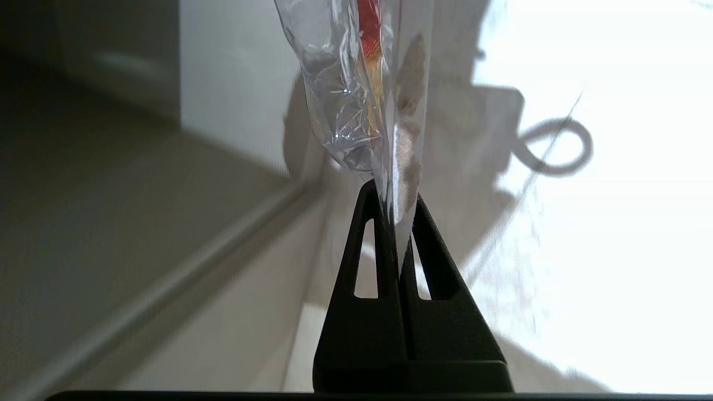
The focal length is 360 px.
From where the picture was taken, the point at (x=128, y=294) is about 15.2 centimetres away.
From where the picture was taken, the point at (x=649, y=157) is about 20.7 centimetres away.
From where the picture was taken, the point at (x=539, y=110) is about 21.7 centimetres away.
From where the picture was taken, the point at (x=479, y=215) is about 25.8 centimetres away.
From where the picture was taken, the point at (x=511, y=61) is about 21.1 centimetres away.
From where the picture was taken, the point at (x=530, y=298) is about 27.2 centimetres away.
